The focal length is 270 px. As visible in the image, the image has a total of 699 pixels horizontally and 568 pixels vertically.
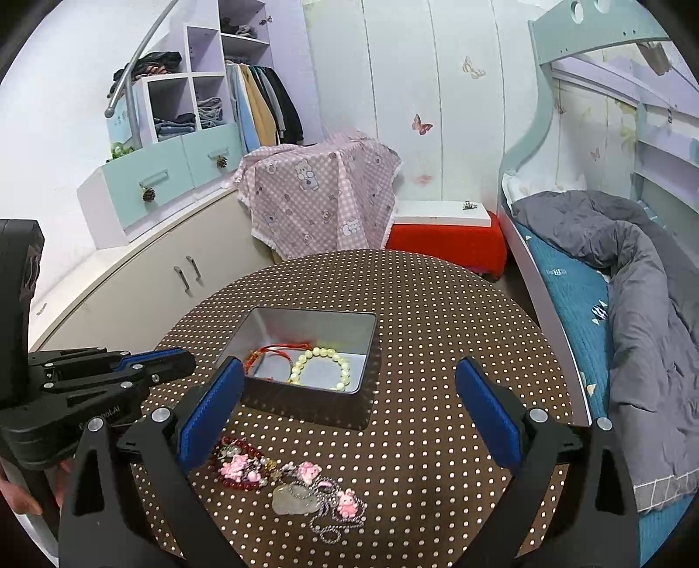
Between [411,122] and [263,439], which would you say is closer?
[263,439]

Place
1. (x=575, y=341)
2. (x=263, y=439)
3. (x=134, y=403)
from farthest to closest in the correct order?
(x=575, y=341)
(x=263, y=439)
(x=134, y=403)

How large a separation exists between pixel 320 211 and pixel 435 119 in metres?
0.94

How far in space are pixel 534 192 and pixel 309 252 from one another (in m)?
1.30

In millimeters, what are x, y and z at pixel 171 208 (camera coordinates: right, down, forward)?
(-655, -284, 815)

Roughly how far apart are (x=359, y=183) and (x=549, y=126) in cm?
126.0

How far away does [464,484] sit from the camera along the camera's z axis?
0.528 ft

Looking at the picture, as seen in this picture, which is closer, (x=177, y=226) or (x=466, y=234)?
(x=177, y=226)

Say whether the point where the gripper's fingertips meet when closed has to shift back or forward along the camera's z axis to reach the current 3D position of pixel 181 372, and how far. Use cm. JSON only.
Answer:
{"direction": "forward", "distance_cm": 2.0}

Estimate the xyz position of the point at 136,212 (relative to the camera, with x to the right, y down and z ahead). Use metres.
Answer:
(-0.702, -0.242, 0.671)

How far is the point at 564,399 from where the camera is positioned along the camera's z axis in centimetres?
19.4

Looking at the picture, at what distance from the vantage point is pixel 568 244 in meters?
0.83

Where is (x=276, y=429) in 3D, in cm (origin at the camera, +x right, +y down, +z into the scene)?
(-7.1, 14.2, 23.2)

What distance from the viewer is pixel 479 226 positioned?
4.240 feet

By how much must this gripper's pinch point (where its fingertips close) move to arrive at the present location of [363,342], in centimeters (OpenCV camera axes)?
(1.5, 2.4, 15.2)

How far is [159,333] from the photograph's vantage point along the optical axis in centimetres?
70.3

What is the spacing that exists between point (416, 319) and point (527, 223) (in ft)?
3.66

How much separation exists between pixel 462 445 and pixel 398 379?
98 mm

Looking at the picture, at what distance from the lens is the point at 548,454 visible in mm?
46

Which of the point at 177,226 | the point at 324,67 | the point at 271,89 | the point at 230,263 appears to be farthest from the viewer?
the point at 324,67

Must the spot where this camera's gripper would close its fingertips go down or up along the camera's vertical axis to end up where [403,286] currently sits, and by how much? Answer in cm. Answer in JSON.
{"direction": "up", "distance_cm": 3.5}

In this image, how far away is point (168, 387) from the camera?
27.9cm

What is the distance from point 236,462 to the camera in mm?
194

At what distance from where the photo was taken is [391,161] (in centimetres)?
135.6

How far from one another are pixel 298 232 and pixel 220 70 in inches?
36.33

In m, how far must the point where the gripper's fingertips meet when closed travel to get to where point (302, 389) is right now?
0.09
